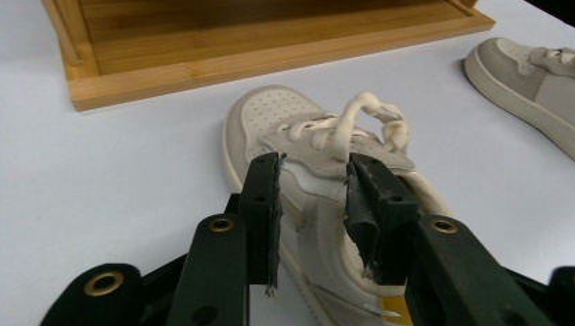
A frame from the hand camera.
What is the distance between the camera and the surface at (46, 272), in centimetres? 13.9 centimetres
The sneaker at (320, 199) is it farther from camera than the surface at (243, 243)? Yep
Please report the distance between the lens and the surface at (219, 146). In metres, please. 0.200 metres
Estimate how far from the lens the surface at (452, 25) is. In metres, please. 0.351 metres
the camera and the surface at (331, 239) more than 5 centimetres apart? Yep
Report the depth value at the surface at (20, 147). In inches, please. 6.8 inches
